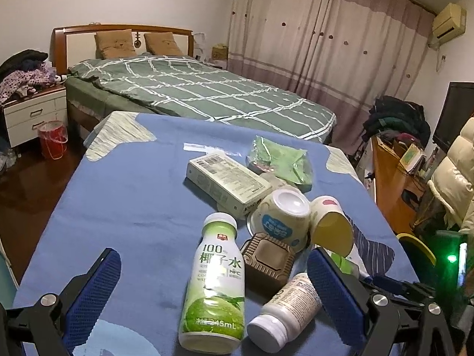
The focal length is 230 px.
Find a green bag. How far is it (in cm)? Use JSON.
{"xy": [278, 162], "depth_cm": 44.0}
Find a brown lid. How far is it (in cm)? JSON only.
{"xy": [267, 263], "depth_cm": 23.5}
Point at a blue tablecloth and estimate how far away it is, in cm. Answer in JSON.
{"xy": [123, 211], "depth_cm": 29.3}
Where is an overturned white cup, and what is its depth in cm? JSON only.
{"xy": [282, 218], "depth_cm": 27.3}
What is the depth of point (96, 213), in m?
0.279
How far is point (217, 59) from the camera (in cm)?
325.2
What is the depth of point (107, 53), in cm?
176.7
